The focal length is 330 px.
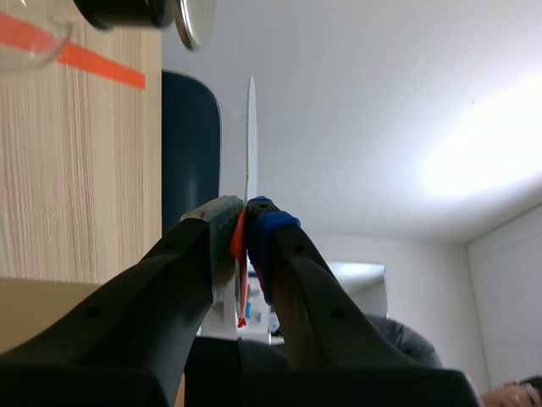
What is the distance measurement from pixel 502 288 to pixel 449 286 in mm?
359

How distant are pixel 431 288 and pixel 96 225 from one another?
2.552m

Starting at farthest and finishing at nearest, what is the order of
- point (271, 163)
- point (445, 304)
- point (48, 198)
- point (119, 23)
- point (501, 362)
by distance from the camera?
1. point (445, 304)
2. point (501, 362)
3. point (271, 163)
4. point (48, 198)
5. point (119, 23)

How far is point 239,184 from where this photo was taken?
77.18 inches

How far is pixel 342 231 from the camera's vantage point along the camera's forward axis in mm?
2506

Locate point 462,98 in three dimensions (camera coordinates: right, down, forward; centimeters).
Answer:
(71.2, -39.2, 125.3)

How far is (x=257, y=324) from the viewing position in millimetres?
2330

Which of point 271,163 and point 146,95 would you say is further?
point 271,163

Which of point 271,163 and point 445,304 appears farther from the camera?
point 445,304

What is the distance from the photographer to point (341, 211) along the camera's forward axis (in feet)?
7.277

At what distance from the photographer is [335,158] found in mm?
1673

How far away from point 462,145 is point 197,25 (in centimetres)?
165.1

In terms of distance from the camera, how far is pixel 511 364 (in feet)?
6.574

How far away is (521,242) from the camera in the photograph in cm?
202.2

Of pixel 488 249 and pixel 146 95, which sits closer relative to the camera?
pixel 146 95

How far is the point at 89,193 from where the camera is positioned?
320mm

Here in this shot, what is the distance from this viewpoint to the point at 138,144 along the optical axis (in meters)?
0.425

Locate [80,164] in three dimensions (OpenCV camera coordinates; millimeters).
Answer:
(-181, -35, 305)

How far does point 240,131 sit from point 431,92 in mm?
796

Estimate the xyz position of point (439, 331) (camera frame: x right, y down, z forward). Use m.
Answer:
(1.153, 0.912, 2.312)

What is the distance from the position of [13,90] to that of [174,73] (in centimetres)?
33.7

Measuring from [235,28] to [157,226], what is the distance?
2.552 feet

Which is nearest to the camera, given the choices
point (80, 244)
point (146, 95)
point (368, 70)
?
point (80, 244)
